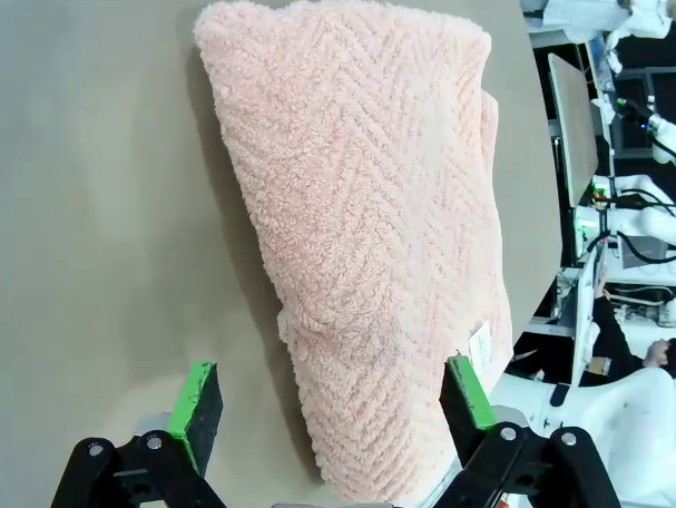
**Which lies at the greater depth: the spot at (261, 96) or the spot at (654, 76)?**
spot at (654, 76)

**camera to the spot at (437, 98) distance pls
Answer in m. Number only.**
0.196

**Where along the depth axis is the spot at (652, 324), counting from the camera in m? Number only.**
3.230

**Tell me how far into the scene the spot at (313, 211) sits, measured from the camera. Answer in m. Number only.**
0.146

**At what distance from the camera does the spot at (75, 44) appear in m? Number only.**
0.119

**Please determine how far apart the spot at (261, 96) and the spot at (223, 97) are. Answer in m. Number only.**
0.016

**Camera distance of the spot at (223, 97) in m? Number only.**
0.142

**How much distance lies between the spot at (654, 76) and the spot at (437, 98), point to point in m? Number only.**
3.901

